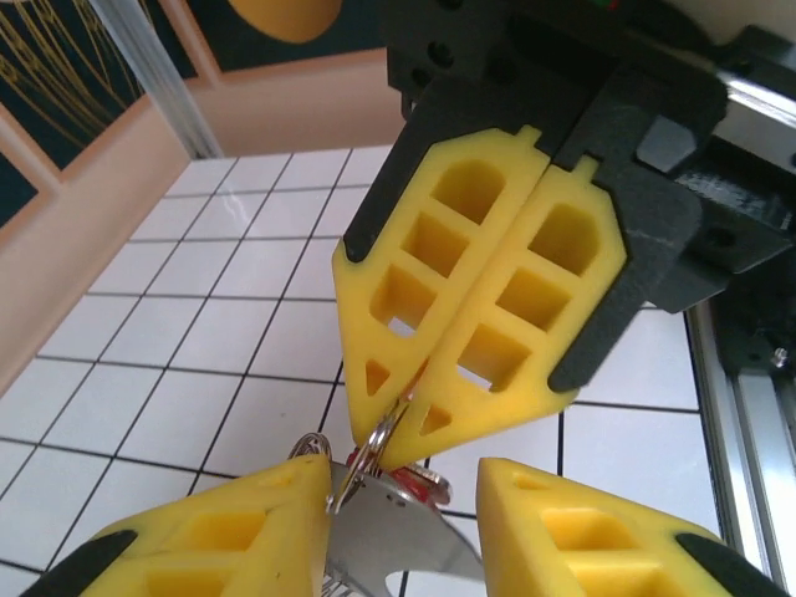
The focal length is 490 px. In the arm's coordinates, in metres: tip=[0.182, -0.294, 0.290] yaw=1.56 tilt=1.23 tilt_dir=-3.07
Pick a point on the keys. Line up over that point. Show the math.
Keys: pixel (393, 535)
Where the gripper would land: (402, 480)
Gap right in the image ≈ -0.005 m
Gap up in the image ≈ -0.005 m
Image right, in the arm's axes = (cos(yaw), sin(yaw)) = (cos(1.56), sin(1.56)) = (0.011, 1.000)
Image up, in the arm's axes = (-sin(yaw), cos(yaw)) = (-1.000, 0.011)
Move = gap right · image right + gap up · image up = -0.005 · (0.011, 1.000) + (-0.005) · (-1.000, 0.011) = (0.005, -0.005) m
Target = tip + move = (0.182, -0.294) + (0.005, -0.005) = (0.187, -0.299) m
Distance to move = √(0.005² + (-0.005)²) = 0.007 m
Lined up already (within 0.02 m)? 0.007 < 0.02, so yes
